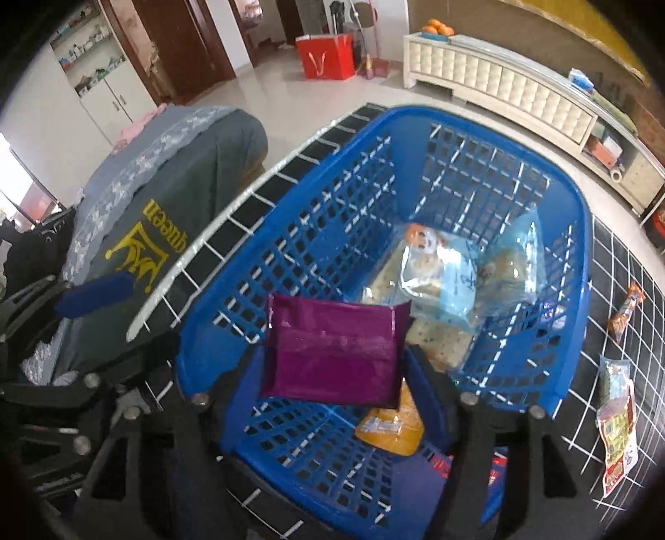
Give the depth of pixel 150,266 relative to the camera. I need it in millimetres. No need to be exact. 478 mm.
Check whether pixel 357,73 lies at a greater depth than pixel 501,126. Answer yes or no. Yes.
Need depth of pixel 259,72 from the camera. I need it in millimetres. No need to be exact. 1800 mm.
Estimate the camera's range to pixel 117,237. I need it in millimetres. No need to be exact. 393 mm.
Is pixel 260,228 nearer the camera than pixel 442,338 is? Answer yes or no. Yes.
